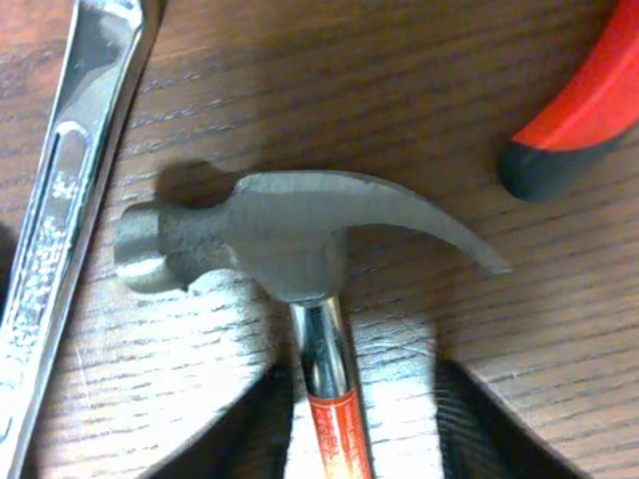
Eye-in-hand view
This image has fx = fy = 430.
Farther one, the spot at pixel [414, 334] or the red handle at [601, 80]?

The spot at pixel [414, 334]

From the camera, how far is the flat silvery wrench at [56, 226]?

8.4 cm

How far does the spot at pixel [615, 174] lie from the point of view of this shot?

7.7 cm

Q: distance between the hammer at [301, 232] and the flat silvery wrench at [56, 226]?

4.6 cm

